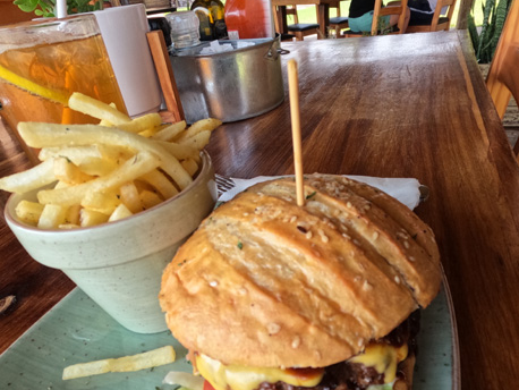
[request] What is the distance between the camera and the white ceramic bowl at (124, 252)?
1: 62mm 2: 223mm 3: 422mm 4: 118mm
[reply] 2
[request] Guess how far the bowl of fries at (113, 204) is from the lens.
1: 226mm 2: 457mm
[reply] 1
